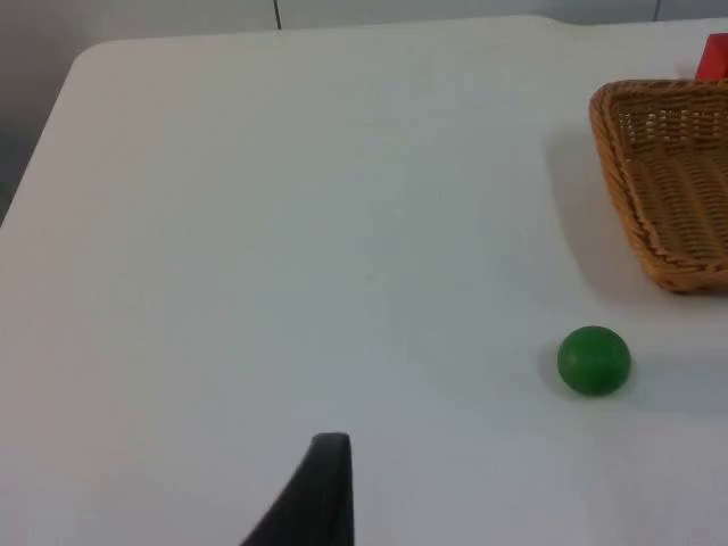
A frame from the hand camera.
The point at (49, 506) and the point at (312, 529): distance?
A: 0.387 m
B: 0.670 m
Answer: A: 0.387 m
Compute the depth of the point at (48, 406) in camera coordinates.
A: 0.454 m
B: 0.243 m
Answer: A: 0.454 m
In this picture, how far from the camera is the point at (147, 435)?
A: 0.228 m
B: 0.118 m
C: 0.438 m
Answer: C: 0.438 m
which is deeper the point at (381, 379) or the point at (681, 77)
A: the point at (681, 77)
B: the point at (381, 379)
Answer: A: the point at (681, 77)
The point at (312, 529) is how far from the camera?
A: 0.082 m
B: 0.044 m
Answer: A: 0.082 m
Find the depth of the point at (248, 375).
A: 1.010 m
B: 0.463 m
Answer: B: 0.463 m
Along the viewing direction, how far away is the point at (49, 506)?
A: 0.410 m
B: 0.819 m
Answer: A: 0.410 m
